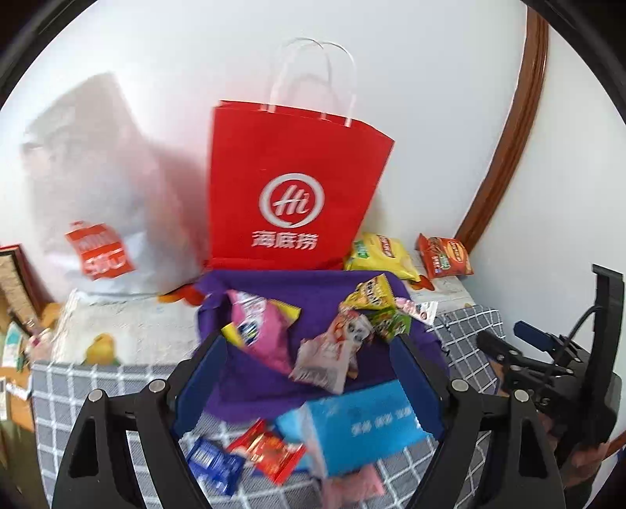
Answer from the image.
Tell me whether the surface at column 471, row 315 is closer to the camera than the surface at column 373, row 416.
No.
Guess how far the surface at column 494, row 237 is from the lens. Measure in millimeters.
548
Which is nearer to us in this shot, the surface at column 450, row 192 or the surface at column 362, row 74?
surface at column 362, row 74
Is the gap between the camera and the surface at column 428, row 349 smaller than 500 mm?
Yes.
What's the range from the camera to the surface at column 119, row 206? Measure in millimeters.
194
